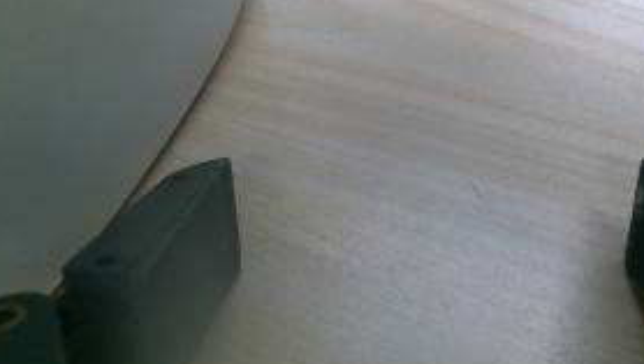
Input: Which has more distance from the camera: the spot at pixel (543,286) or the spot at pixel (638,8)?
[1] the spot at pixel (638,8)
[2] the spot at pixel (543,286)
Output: [1] the spot at pixel (638,8)
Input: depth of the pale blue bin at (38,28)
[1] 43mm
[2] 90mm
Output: [2] 90mm
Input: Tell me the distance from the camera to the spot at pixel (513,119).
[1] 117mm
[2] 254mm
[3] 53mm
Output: [1] 117mm
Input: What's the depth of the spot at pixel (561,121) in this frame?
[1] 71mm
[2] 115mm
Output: [2] 115mm
